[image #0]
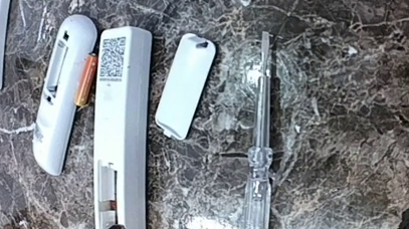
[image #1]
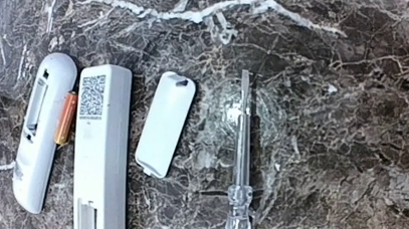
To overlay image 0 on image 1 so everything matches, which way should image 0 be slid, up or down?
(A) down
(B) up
(A)
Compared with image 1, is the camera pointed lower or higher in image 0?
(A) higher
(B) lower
(B)
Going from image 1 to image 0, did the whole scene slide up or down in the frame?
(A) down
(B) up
(B)
